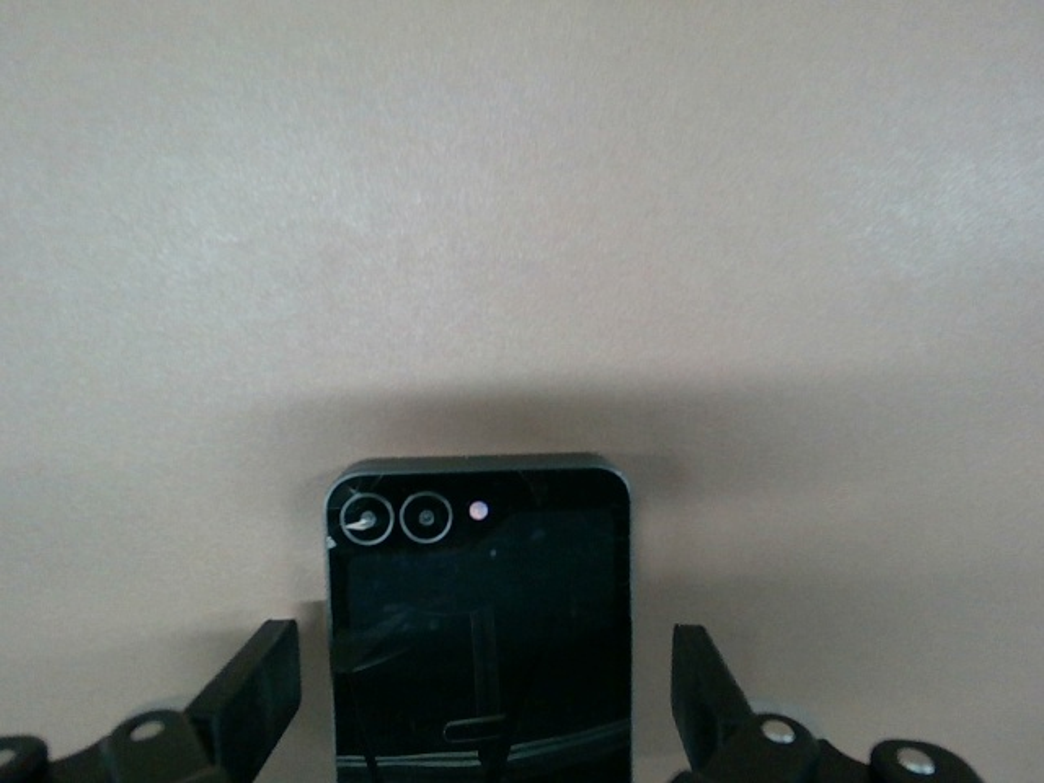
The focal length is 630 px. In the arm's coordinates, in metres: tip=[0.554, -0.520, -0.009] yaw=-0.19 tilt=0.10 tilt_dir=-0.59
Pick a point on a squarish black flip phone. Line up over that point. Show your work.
Squarish black flip phone: pixel (478, 628)
Spot straight below the gripper: (487, 637)
Offset right in the image ≈ -0.002 m
Offset up in the image ≈ 0.014 m
Image right, in the arm's axes = (cos(yaw), sin(yaw)) = (cos(-0.19), sin(-0.19)) = (0.982, -0.189)
Image up, in the arm's axes = (-sin(yaw), cos(yaw)) = (0.189, 0.982)
Move = offset right × image right + offset up × image up = -0.002 × (0.982, -0.189) + 0.014 × (0.189, 0.982) = (0.001, 0.014) m
Goal = tip + move = (0.554, -0.520) + (0.001, 0.014) = (0.555, -0.506) m
Distance to move = √(0.001² + 0.014²) = 0.014 m
Lined up to begin with (within 0.02 m)? 0.014 < 0.02, so yes
